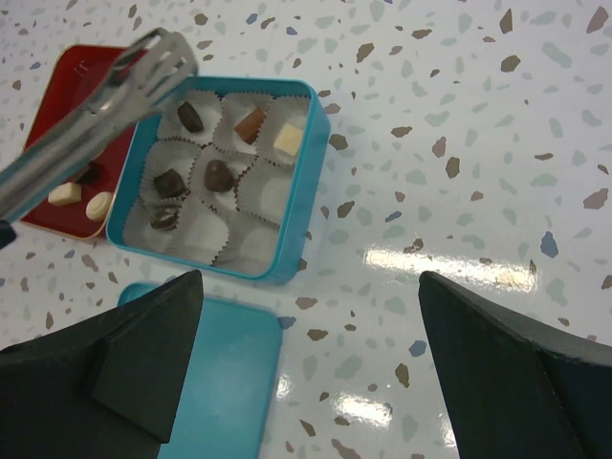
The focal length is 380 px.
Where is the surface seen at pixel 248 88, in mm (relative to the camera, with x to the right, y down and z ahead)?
(-66, -147, 376)

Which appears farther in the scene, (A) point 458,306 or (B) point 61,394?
(A) point 458,306

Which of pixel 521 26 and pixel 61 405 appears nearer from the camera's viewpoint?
pixel 61 405

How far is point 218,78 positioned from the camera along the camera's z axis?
376 millimetres

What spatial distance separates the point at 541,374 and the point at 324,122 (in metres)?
0.316

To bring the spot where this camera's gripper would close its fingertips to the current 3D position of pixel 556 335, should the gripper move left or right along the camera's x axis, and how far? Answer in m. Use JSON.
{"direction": "right", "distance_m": 0.056}

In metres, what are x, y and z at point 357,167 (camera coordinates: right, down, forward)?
(0.042, -0.066, 0.366)

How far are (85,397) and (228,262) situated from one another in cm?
29.2

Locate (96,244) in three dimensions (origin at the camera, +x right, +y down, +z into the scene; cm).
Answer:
(-25.3, 1.0, 43.4)

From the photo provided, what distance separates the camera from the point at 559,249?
30.5cm

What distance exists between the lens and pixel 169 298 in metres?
0.116

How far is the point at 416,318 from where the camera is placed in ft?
1.065

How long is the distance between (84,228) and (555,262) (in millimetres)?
488

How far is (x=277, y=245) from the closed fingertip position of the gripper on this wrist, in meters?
0.166

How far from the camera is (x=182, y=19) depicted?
468 mm

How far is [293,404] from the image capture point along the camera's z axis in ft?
1.108

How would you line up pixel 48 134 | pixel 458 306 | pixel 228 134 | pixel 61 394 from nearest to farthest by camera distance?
pixel 61 394 < pixel 458 306 < pixel 48 134 < pixel 228 134

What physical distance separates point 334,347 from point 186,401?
157 millimetres

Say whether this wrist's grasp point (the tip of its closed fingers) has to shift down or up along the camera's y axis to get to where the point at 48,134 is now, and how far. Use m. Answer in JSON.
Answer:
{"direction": "up", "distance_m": 0.084}

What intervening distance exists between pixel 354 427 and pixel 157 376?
0.260 m

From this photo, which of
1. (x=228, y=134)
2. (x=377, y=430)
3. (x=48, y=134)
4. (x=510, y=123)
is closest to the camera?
(x=48, y=134)

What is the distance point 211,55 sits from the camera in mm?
443

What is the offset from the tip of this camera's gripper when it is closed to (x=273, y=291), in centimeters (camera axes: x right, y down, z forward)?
(-3.8, 3.6, 21.5)

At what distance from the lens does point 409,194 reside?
34.8 cm

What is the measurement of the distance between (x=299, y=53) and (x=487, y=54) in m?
0.191

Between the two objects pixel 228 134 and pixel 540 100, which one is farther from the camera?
pixel 228 134

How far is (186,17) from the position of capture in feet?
1.529
